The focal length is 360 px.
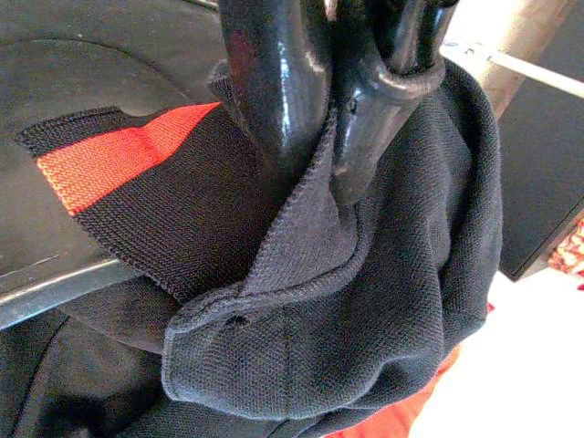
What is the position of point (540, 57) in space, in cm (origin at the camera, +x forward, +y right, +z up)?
(91.1, 62.3, 41.4)

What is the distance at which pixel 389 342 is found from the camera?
0.086 meters

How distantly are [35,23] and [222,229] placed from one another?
279mm

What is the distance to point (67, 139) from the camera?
80 millimetres

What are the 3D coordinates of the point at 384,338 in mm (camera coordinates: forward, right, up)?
(86, 22, -27)

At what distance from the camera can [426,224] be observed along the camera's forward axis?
0.314 feet

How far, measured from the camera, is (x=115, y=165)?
0.274ft

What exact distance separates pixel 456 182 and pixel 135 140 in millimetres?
93

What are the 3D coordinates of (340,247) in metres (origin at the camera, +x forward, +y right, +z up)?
(0.089, 0.012, -0.006)

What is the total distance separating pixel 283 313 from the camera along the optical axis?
0.084 metres

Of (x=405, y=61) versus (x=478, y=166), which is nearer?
(x=405, y=61)

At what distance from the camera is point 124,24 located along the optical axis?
0.288 metres

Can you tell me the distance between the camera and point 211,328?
2.96 inches

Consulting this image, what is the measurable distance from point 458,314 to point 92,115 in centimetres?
10.9

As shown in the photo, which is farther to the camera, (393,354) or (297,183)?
(393,354)

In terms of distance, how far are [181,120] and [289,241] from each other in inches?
2.08

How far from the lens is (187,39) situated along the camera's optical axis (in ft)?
1.042

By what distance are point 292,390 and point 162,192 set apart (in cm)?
5.4

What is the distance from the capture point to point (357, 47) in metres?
0.057

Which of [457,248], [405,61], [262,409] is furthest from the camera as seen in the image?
[457,248]

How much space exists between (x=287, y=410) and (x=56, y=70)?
287 mm

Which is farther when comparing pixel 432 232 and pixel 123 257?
pixel 432 232

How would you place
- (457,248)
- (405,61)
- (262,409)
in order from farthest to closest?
(457,248) → (262,409) → (405,61)
